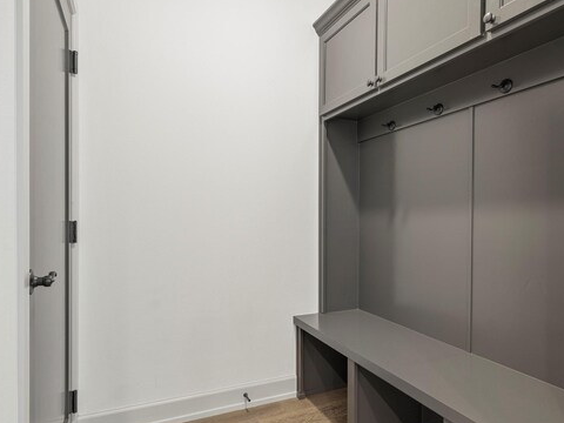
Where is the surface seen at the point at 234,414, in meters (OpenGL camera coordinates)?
(-0.27, -1.17, -2.23)

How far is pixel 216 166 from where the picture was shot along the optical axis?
7.35 ft

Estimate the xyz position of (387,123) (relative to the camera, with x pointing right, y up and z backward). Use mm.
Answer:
(619, 513, -2227)

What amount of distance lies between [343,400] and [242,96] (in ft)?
6.36

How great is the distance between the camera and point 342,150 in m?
2.49

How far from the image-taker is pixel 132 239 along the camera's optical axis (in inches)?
81.8

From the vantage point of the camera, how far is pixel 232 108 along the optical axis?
7.45 feet

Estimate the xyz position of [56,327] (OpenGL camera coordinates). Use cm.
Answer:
(-90, -47, -160)

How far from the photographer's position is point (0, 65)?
2.83 feet

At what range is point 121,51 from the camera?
2.05 metres

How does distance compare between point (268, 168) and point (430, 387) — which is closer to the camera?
point (430, 387)

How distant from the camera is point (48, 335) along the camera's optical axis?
4.70ft

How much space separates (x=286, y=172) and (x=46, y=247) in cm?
138

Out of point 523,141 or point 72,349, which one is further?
point 72,349

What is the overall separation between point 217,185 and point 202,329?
83 cm

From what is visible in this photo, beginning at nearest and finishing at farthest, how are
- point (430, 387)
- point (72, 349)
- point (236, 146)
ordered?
point (430, 387), point (72, 349), point (236, 146)

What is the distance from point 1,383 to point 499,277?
5.53 ft

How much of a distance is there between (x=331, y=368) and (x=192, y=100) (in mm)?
1850

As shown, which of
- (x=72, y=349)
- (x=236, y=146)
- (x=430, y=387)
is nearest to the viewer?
(x=430, y=387)

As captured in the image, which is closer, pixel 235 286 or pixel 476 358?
pixel 476 358

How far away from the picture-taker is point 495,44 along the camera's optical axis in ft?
4.58

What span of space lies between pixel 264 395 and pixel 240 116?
1685 millimetres

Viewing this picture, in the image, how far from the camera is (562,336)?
1354 millimetres
